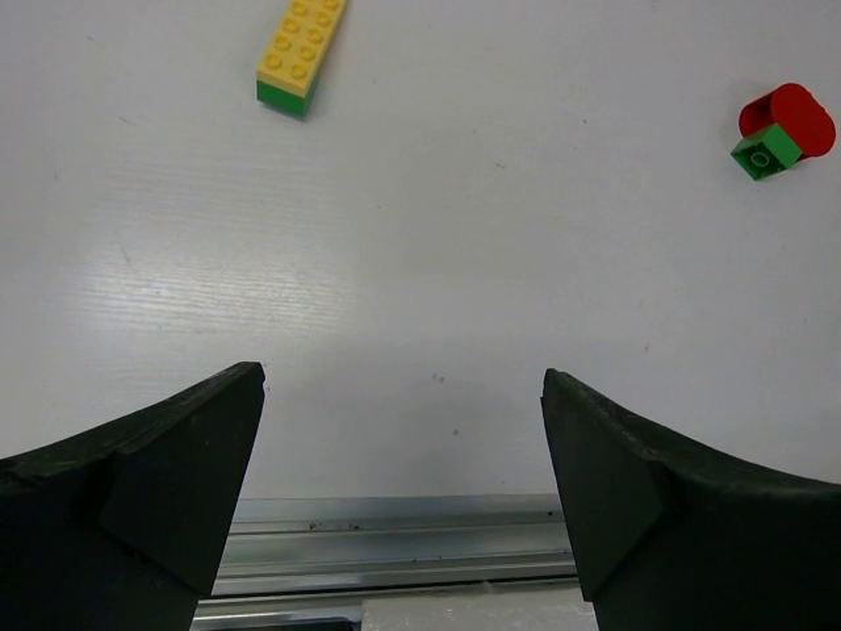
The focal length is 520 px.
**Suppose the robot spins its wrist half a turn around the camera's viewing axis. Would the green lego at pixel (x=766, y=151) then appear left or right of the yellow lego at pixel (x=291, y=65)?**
Left

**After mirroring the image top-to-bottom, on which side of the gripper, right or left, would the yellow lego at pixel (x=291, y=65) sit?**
Left

